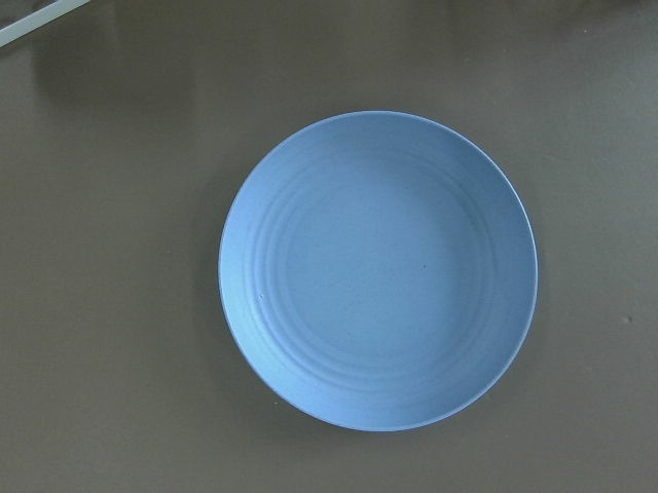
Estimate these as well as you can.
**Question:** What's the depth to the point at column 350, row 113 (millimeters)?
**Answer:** 342 mm

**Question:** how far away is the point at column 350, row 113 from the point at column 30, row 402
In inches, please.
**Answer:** 12.4 in

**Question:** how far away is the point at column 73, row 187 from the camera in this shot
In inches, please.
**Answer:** 14.2 in

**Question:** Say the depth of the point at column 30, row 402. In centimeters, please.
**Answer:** 34.9 cm

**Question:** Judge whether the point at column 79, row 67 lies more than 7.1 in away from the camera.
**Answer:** yes

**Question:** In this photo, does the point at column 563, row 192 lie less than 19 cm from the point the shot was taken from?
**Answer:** no

